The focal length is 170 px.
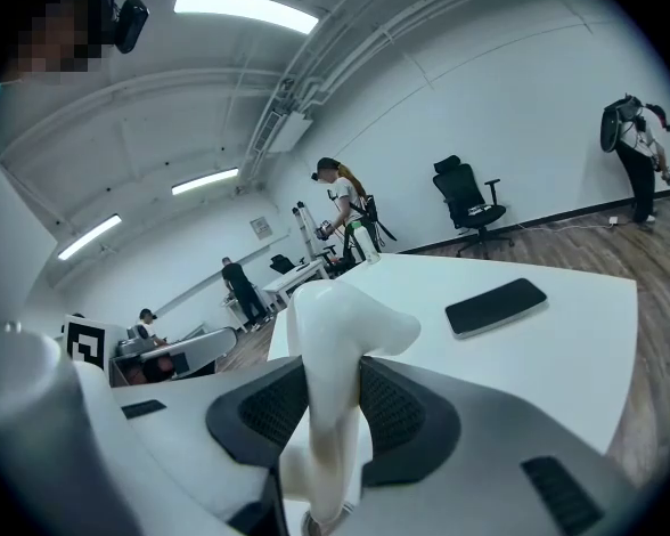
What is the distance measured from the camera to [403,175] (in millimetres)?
2280

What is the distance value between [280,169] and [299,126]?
1.575 metres

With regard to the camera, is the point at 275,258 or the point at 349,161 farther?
the point at 275,258

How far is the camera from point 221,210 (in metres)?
3.659

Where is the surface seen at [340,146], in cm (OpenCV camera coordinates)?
(8.6, -213.1, 265.1)

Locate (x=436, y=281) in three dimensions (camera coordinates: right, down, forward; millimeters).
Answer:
(259, 33, 397)

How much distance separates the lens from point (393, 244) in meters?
2.996

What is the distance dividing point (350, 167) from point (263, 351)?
3.263 meters

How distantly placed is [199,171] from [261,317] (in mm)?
3341

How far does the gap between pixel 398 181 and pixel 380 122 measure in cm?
94.7

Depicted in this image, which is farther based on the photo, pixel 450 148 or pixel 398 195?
pixel 398 195

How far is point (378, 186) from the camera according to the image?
2.620m

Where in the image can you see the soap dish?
(338, 311)

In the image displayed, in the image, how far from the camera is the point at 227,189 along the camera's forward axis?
3.539 metres

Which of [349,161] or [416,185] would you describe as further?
[349,161]

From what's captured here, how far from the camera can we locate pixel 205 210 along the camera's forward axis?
3.423 metres

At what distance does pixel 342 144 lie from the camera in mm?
2605

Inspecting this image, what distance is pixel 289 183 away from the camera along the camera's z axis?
3.853 m
